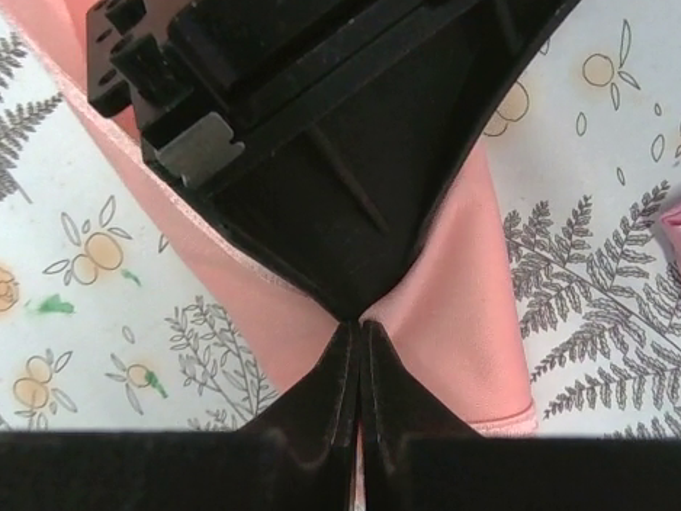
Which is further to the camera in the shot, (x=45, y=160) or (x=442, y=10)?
(x=45, y=160)

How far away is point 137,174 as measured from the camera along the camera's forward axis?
17.8 cm

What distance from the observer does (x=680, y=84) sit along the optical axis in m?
0.15

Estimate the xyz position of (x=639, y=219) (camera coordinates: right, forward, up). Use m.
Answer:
(0.084, 0.156, 0.010)

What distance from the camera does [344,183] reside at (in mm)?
111

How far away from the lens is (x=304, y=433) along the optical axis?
7.8 centimetres

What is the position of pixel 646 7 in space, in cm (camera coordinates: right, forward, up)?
(8.0, 14.5, 6.5)

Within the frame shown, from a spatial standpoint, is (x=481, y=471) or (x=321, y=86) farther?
(x=321, y=86)

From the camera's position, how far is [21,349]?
0.651 ft

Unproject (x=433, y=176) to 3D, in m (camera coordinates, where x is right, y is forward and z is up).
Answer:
(0.020, 0.122, 0.017)

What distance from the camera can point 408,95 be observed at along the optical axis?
10.6 cm

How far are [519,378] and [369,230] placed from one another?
6.7cm

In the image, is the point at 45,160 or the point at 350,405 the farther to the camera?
the point at 45,160

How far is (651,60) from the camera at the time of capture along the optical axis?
0.483ft

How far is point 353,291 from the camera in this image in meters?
0.14

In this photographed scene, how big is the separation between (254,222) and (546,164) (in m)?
0.09

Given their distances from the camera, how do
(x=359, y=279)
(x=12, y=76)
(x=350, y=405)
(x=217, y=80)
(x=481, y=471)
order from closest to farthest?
(x=481, y=471)
(x=217, y=80)
(x=350, y=405)
(x=359, y=279)
(x=12, y=76)

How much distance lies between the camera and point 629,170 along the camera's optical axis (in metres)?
0.15

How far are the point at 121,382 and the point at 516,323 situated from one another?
0.13 metres

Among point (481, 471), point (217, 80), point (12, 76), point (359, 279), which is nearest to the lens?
point (481, 471)

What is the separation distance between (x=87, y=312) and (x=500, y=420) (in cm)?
13.5

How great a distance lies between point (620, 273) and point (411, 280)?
6.5 centimetres
